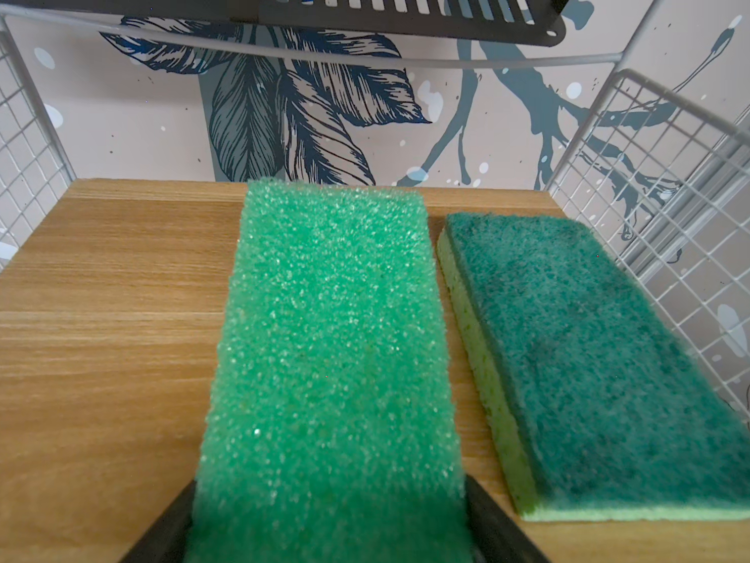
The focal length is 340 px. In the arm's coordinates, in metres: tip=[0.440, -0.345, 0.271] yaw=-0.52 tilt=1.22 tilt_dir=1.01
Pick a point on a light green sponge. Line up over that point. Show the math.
Light green sponge: pixel (329, 368)
Spot straight below the gripper: (323, 503)
Error right in the picture: about -0.001 m
Error up in the picture: about 0.024 m
Picture right, in the arm's axes = (cos(yaw), sin(yaw)) = (cos(-0.52), sin(-0.52)) = (0.868, -0.497)
Picture up, in the arm's axes = (-sin(yaw), cos(yaw)) = (0.497, 0.868)
Move = error right * picture right + error up * picture up = -0.001 * (0.868, -0.497) + 0.024 * (0.497, 0.868) = (0.011, 0.021) m
Goal = tip + move = (0.440, -0.345) + (0.011, 0.021) = (0.451, -0.324) m
Length of the move = sqrt(0.011^2 + 0.021^2) = 0.024 m
Lined up to begin with (within 0.02 m)? 0.024 >= 0.02, so no
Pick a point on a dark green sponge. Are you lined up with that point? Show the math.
Dark green sponge: pixel (608, 357)
Spot straight below the gripper: (323, 503)
Error right in the picture: about 0.094 m
Error up in the picture: about 0.035 m
Picture right, in the arm's axes = (cos(yaw), sin(yaw)) = (cos(-0.52), sin(-0.52)) = (0.868, -0.497)
Picture up, in the arm's axes = (-sin(yaw), cos(yaw)) = (0.497, 0.868)
Move = error right * picture right + error up * picture up = 0.094 * (0.868, -0.497) + 0.035 * (0.497, 0.868) = (0.099, -0.016) m
Goal = tip + move = (0.440, -0.345) + (0.099, -0.016) = (0.539, -0.361) m
Length of the move = sqrt(0.099^2 + (-0.016)^2) = 0.100 m
Lined up (within 0.02 m)? 0.100 >= 0.02, so no
